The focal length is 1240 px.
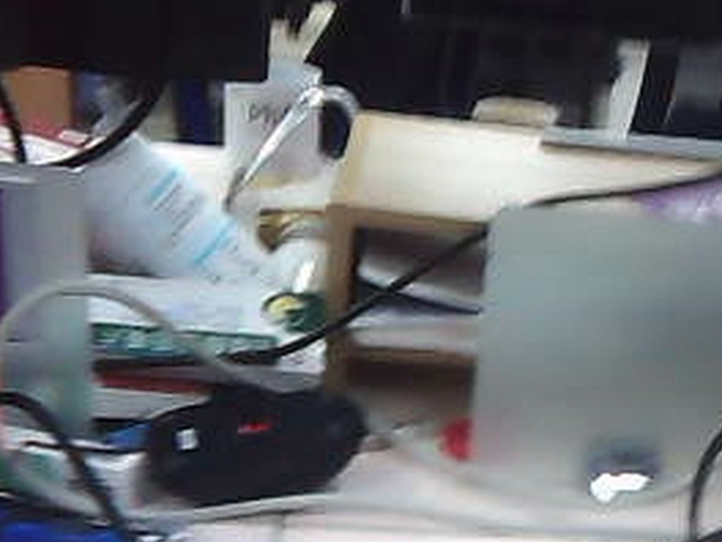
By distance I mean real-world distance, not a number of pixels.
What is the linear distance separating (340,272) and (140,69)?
15.0cm

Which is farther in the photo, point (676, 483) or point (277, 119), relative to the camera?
point (277, 119)

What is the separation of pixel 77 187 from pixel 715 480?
37.0 centimetres

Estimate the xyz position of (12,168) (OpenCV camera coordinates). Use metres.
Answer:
(-0.162, -0.047, 0.633)

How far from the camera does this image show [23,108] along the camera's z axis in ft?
2.466

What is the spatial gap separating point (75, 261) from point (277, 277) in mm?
143

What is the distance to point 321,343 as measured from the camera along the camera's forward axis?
2.370 ft

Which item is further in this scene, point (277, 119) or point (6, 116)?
point (277, 119)

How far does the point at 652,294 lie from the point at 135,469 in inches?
11.07

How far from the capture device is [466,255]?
715 mm

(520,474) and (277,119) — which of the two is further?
(277,119)

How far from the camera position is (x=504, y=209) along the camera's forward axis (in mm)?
636

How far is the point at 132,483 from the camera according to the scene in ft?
2.132

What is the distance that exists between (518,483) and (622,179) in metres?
0.212

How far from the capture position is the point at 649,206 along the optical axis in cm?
64.9

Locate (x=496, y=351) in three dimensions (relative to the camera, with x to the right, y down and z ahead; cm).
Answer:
(7.2, 4.3, 66.5)

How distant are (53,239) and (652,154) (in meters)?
0.382

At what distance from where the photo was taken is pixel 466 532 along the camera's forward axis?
0.644 metres

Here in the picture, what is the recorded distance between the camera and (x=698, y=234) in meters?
0.629

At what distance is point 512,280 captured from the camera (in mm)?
649

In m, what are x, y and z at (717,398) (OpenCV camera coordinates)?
(0.196, 0.069, 0.663)
